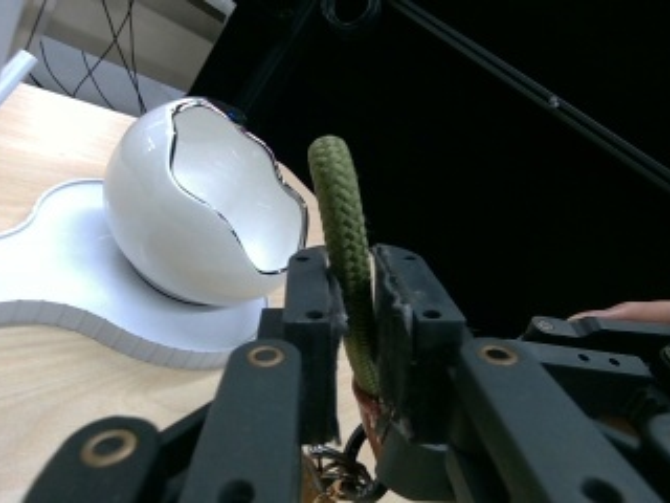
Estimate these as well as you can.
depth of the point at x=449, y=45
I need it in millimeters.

1253 millimeters.

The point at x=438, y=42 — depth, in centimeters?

127.1 centimeters.

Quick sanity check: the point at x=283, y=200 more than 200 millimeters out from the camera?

Yep.

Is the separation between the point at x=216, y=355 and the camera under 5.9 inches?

Nope.

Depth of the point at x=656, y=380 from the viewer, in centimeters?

15.3 centimeters.

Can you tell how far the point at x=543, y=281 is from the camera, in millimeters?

1197 millimeters.

